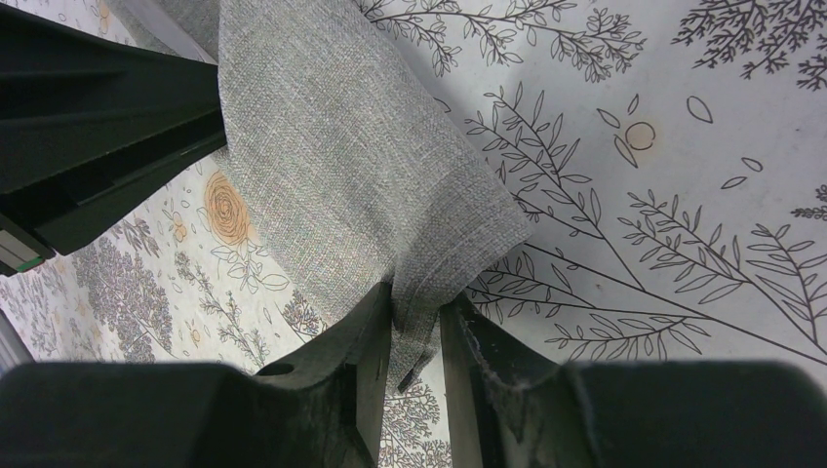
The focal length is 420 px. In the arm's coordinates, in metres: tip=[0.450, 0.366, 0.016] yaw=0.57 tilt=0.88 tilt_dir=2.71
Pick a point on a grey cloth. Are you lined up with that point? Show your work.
Grey cloth: at (380, 204)
Going straight down, the gripper lands at: (429, 284)
Gap right in the image ≈ -0.005 m
Gap up in the image ≈ 0.031 m
Image right, in the arm's axes = (cos(yaw), sin(yaw)) = (cos(0.57), sin(0.57)) = (0.842, 0.540)
Image up, in the arm's axes = (-sin(yaw), cos(yaw)) = (-0.540, 0.842)
Move = gap right * image right + gap up * image up = -0.005 * (0.842, 0.540) + 0.031 * (-0.540, 0.842) = (-0.021, 0.023) m
Target = tip + move = (0.450, 0.366) + (-0.021, 0.023) = (0.429, 0.389) m
Length of the move = sqrt((-0.021)^2 + 0.023^2) = 0.031 m
Lined up (within 0.02 m)? 0.031 >= 0.02, so no
